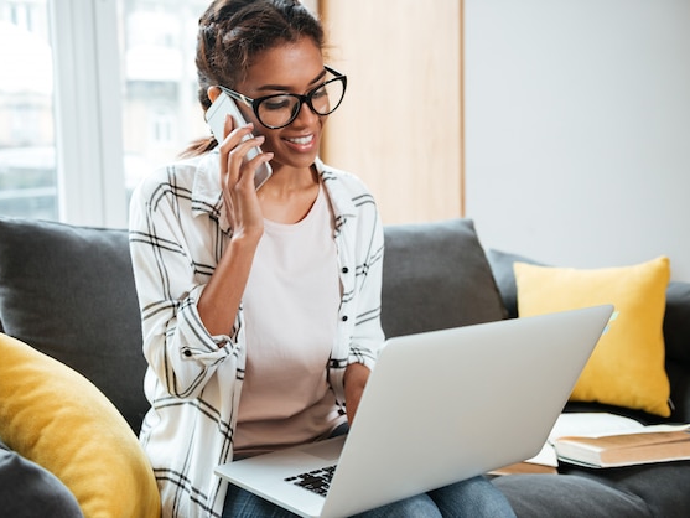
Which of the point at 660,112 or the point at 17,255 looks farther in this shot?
the point at 660,112

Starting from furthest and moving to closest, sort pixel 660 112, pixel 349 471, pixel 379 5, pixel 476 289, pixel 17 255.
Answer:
pixel 379 5 > pixel 660 112 > pixel 476 289 > pixel 17 255 > pixel 349 471

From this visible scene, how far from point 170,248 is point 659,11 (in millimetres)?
1894

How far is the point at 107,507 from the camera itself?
1277 millimetres

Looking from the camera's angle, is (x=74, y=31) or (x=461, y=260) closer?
(x=461, y=260)

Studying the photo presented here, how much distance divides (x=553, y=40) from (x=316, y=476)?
6.89 feet

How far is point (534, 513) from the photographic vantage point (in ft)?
5.54

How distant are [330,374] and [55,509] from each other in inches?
25.4

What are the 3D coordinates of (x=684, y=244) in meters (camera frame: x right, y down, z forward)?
(0.99, -0.04, 2.78)

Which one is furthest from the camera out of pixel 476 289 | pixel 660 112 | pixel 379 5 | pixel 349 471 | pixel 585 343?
pixel 379 5

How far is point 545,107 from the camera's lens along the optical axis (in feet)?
10.0

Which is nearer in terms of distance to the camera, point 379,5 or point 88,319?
point 88,319

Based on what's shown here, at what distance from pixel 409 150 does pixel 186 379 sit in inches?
82.6

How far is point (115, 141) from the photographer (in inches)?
122

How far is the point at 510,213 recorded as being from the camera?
3.20 m

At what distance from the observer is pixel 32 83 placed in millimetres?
2983

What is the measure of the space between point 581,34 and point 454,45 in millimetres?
448

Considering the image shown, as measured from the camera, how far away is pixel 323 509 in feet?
3.81

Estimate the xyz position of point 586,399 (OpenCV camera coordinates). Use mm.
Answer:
(583, 339, 2296)

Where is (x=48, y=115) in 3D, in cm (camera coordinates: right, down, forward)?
(-95, -46, 303)

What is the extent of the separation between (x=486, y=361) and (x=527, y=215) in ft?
6.55

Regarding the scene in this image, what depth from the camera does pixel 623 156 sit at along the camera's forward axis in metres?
2.88

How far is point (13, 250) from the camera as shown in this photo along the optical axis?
1.81 m
